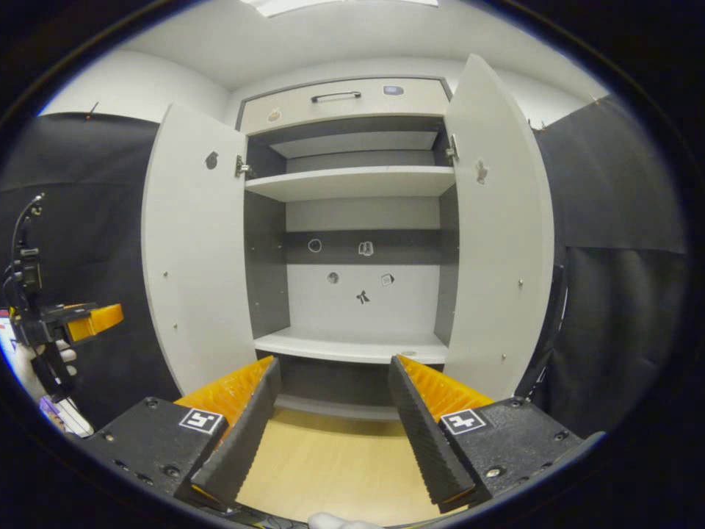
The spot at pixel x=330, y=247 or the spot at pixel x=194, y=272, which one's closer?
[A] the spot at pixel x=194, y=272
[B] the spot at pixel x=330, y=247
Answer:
A
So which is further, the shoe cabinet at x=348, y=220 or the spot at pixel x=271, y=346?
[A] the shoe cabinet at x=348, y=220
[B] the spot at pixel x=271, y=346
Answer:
A
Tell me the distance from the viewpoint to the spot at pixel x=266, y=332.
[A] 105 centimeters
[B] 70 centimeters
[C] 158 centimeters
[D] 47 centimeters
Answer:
B
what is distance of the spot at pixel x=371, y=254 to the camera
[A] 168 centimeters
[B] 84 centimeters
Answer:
B
